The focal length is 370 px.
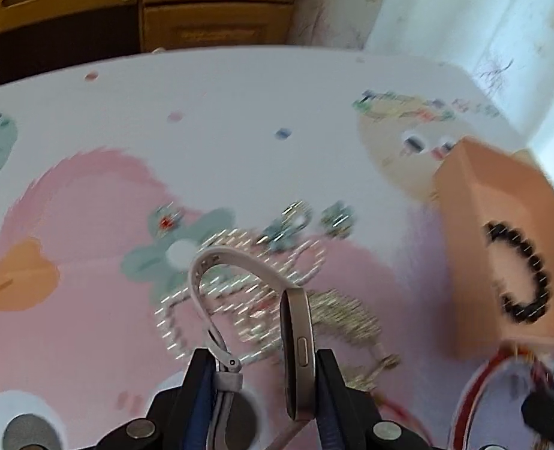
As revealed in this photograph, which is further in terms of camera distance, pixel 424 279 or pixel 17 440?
pixel 424 279

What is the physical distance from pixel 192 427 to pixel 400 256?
0.21 meters

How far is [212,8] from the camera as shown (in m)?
0.70

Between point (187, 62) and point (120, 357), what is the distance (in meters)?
0.29

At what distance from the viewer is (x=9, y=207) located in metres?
0.22

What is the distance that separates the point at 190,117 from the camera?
0.30 m

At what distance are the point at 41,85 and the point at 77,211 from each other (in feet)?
0.59

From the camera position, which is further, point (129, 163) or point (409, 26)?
point (409, 26)

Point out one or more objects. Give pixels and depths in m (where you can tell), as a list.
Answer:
- pearl necklace (163, 322)
- mat (68, 341): 0.182 m
- watch (296, 359): 0.106 m
- table (200, 90): 0.321 m

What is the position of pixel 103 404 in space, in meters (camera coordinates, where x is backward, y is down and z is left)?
(-0.168, 0.096, 0.095)

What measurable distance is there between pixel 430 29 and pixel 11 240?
1.904 ft

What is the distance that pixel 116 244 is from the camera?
0.729 feet

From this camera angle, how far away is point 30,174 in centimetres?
24.0

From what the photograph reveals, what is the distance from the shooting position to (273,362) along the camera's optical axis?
200 millimetres

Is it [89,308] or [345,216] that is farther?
[345,216]

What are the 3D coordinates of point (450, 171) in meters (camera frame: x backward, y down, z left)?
(-0.283, -0.047, -0.145)

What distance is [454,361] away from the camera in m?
0.22

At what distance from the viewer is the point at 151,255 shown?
8.76 inches
